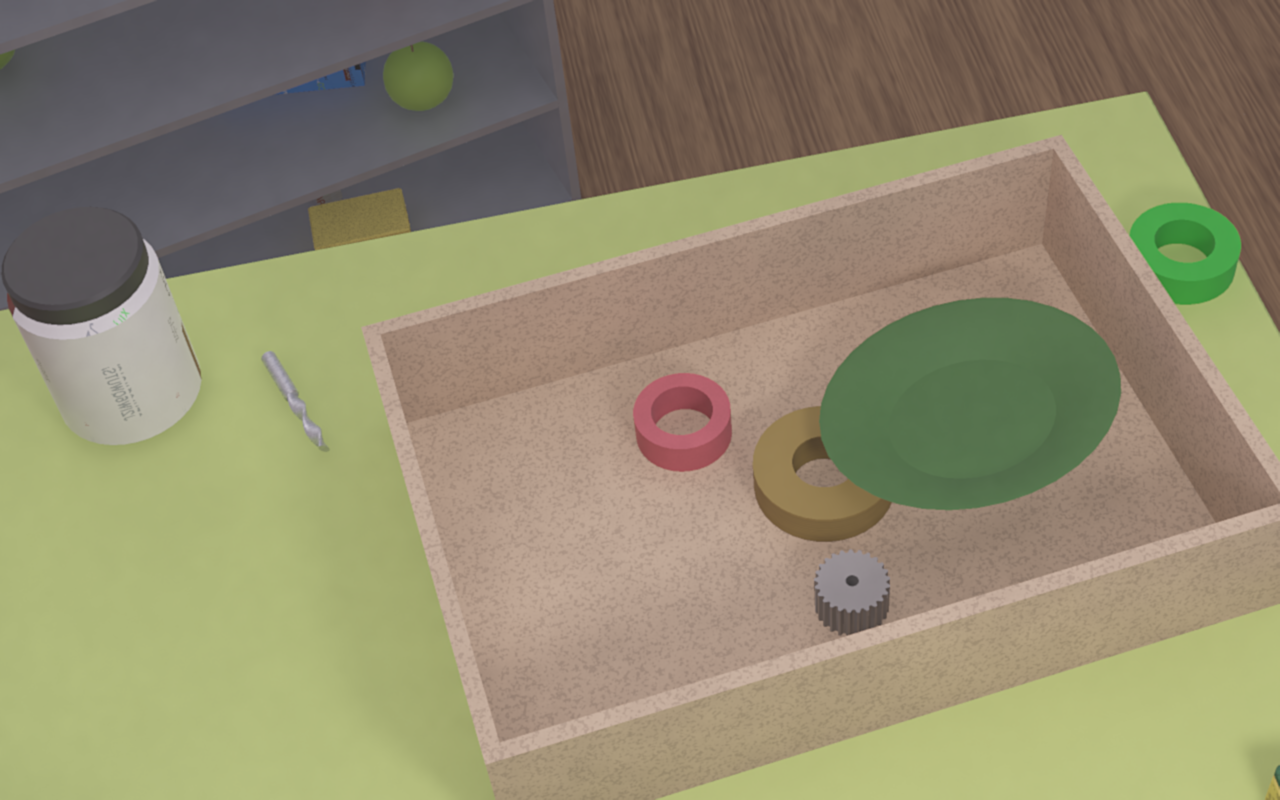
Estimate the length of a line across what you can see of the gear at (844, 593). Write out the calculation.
True size ≈ 3.5 cm
Edge pixels: (814, 593), (889, 593)
Size in the image = 889 - 814 = 75 px
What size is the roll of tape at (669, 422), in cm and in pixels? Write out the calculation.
True size ≈ 4.9 cm
Edge pixels: (634, 422), (731, 422)
Size in the image = 731 - 634 = 97 px
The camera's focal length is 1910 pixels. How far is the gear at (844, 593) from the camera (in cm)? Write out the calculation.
Depth = focal length · true size / size in the image = 1910 · 3.5 / 75 = 89.1 cm
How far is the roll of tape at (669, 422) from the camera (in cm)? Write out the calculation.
Depth = focal length · true size / size in the image = 1910 · 4.9 / 97 = 96.5 cm
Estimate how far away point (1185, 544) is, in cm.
84.2
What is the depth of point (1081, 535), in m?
0.935
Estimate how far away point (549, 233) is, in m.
1.098
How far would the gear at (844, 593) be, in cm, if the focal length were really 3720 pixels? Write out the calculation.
Depth = focal length · true size / size in the image = 3720 · 3.5 / 75 = 173.6 cm
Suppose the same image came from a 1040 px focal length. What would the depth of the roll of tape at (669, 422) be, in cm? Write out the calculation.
Depth = focal length · true size / size in the image = 1040 · 4.9 / 97 = 52.5 cm
